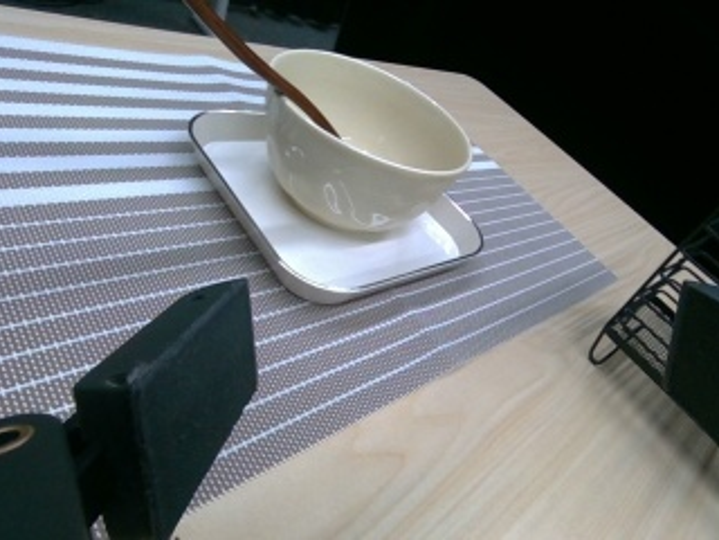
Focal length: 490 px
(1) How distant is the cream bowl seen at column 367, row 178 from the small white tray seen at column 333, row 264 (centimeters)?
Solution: 5.4 centimeters.
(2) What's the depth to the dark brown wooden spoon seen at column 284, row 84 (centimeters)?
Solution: 23.2 centimeters.
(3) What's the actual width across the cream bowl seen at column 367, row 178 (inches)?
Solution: 4.0 inches.
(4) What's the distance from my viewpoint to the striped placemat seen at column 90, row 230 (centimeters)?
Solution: 21.6 centimeters.
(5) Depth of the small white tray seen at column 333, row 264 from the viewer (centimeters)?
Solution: 26.6 centimeters.
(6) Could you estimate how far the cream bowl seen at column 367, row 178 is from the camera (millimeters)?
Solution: 240 millimeters.
